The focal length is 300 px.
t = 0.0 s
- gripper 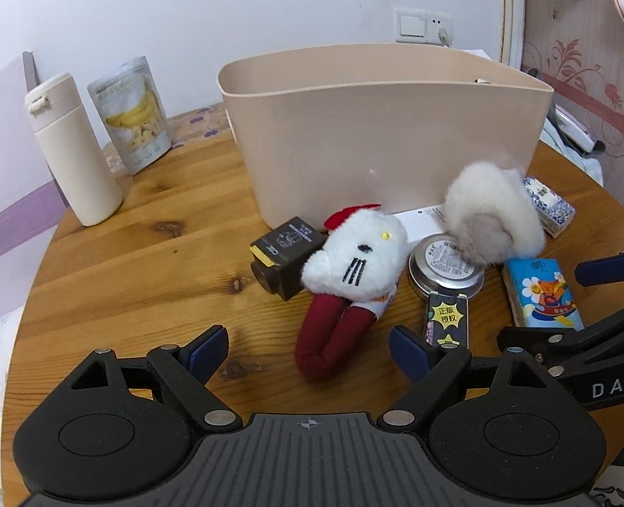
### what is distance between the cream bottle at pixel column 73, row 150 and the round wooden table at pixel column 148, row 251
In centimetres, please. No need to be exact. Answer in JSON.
{"value_cm": 14}

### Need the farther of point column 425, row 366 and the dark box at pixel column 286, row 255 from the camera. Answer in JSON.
{"value": "dark box at pixel column 286, row 255"}

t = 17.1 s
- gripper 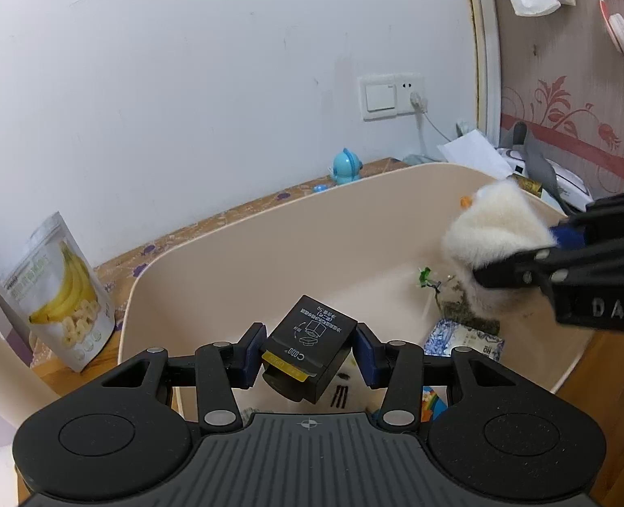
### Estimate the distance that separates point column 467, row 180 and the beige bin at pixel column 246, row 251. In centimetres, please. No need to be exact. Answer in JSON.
{"value_cm": 21}

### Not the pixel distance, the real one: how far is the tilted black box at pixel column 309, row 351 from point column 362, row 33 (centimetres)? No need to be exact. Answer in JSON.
{"value_cm": 57}

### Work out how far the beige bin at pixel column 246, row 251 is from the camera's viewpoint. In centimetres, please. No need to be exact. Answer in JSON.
{"value_cm": 23}

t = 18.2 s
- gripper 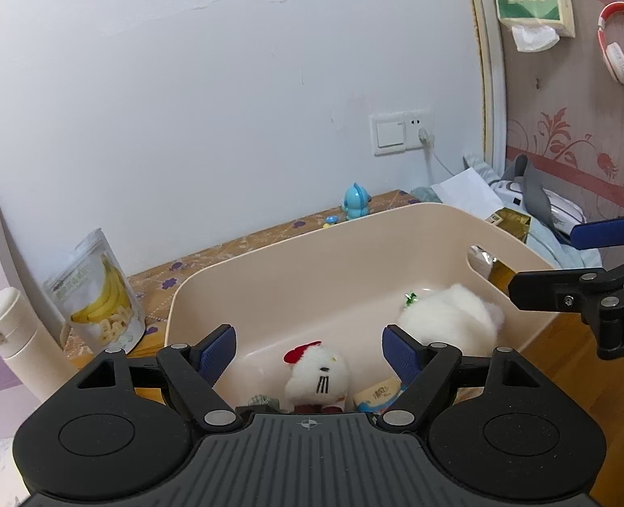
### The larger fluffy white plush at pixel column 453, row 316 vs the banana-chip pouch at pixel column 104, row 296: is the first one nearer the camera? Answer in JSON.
{"value": true}

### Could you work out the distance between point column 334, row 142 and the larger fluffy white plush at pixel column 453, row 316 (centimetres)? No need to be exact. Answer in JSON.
{"value_cm": 45}

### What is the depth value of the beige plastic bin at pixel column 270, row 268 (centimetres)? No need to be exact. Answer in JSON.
{"value_cm": 29}

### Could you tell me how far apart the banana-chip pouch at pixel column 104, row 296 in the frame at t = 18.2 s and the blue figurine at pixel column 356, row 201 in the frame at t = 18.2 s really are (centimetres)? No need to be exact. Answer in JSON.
{"value_cm": 43}

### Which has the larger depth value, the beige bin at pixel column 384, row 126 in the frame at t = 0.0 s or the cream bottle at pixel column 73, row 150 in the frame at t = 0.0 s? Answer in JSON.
{"value": "cream bottle"}

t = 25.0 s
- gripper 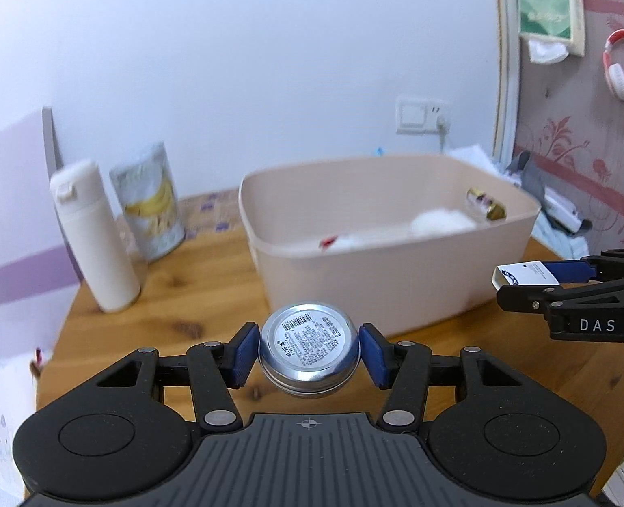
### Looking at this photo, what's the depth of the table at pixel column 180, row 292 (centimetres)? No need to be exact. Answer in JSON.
{"value_cm": 35}

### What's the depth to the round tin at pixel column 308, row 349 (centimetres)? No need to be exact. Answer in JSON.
{"value_cm": 12}

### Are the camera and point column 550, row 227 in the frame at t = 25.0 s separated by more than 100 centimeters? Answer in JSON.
{"value": false}

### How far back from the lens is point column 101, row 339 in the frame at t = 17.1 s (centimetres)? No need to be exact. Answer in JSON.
{"value_cm": 28}

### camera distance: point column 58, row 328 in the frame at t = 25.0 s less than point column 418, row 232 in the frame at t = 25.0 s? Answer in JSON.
{"value": false}

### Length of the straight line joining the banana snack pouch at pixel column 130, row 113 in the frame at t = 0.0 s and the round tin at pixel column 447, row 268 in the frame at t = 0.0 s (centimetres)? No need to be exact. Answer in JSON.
{"value_cm": 41}

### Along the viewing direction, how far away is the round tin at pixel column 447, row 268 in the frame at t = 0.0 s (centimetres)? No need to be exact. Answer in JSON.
{"value_cm": 18}

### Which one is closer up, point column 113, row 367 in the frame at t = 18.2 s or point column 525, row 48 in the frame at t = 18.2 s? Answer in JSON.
{"value": "point column 113, row 367 in the frame at t = 18.2 s"}

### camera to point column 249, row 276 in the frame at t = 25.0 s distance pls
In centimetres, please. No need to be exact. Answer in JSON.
{"value_cm": 37}

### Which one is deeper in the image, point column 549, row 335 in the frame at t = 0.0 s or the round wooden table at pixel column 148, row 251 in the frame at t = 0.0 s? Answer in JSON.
{"value": "round wooden table at pixel column 148, row 251 in the frame at t = 0.0 s"}

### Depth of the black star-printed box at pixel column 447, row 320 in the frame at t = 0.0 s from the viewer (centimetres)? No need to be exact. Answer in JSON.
{"value_cm": 15}

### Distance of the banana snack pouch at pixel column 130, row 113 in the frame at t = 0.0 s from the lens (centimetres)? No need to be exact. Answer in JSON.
{"value_cm": 33}

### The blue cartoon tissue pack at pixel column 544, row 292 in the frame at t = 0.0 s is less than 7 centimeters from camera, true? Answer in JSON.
{"value": false}

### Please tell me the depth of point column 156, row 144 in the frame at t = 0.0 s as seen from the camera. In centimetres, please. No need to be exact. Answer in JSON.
{"value_cm": 37}

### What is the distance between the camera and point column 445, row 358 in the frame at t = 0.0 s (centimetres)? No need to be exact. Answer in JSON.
{"value_cm": 9}

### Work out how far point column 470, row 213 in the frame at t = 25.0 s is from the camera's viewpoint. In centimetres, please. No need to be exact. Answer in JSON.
{"value_cm": 37}

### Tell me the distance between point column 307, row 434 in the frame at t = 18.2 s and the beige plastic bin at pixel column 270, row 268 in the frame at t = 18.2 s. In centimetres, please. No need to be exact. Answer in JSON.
{"value_cm": 24}

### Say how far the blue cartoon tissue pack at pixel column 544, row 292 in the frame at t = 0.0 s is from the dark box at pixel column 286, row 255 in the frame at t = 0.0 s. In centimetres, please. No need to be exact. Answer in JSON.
{"value_cm": 17}

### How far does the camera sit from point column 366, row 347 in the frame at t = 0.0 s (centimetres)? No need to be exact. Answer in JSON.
{"value_cm": 17}

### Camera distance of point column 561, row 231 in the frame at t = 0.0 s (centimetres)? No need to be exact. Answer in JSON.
{"value_cm": 21}

